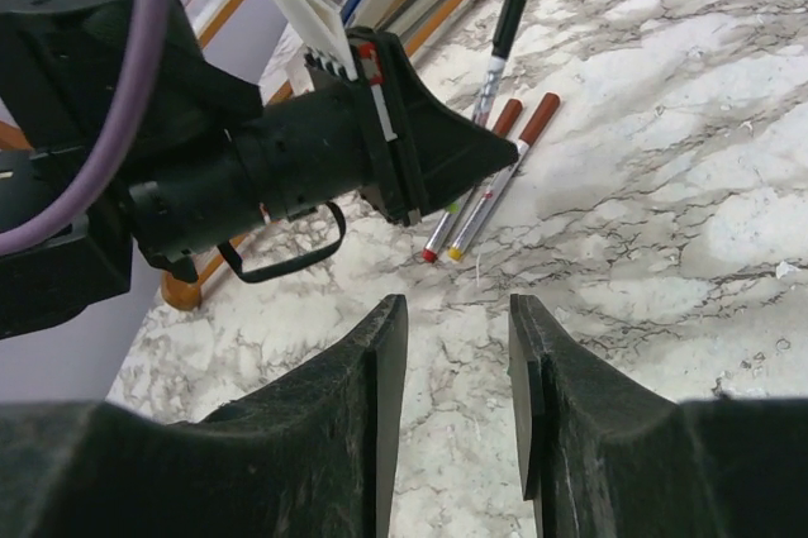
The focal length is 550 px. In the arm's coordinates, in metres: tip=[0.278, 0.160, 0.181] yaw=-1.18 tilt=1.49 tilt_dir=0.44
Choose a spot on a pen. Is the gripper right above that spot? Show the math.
Pen: pixel (538, 120)
Where the gripper would land: (675, 434)
Error right in the picture ≈ -0.048 m
Error up in the picture ≈ 0.228 m
Picture right, in the arm's axes = (cos(yaw), sin(yaw)) = (cos(-1.18), sin(-1.18)) = (0.381, -0.925)
Picture up, in the arm's axes = (-sin(yaw), cos(yaw)) = (0.925, 0.381)
Move = error right × picture right + error up × picture up = -0.048 × (0.381, -0.925) + 0.228 × (0.925, 0.381) = (0.193, 0.131) m
Goal = tip + move = (0.278, 0.160) + (0.193, 0.131) = (0.471, 0.291) m
Length of the move = √(0.193² + 0.131²) = 0.233 m
Lined up (within 0.02 m)? 0.233 ≥ 0.02, so no
